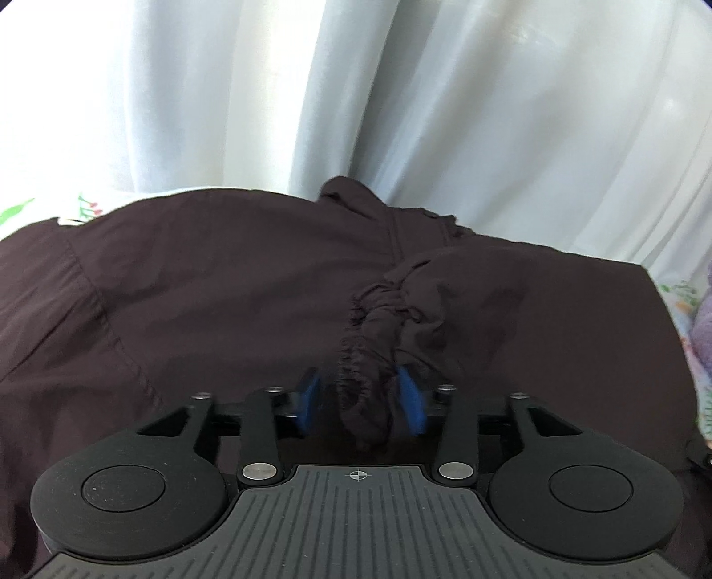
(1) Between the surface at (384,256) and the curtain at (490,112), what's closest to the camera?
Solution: the surface at (384,256)
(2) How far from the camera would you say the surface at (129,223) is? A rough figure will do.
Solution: 18 cm
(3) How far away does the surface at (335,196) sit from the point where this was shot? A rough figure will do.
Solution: 26 cm
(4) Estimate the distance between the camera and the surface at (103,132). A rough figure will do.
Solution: 29 cm
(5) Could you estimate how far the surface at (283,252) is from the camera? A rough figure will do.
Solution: 20 cm
